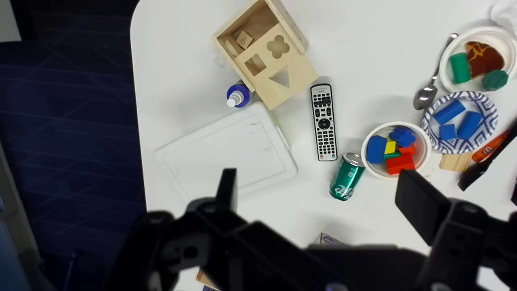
measured distance the green can located at x=346, y=178 to the remote located at x=323, y=121	158 millimeters
the green can located at x=346, y=178 est. width	60 millimeters
the green can located at x=346, y=178 end-to-end length	129 millimeters
